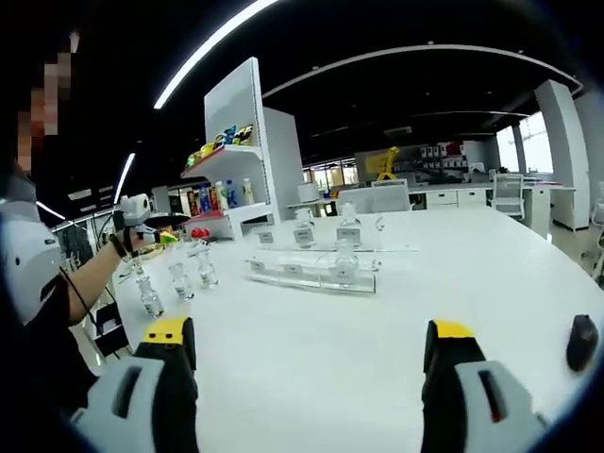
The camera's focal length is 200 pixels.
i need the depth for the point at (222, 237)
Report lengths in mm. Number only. 1107
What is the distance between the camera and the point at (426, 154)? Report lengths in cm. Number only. 433.3
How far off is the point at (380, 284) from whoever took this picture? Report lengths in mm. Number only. 365
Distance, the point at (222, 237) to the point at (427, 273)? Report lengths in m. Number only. 1.075
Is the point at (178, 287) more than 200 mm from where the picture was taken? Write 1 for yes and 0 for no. 1
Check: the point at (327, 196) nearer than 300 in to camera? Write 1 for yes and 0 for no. 1
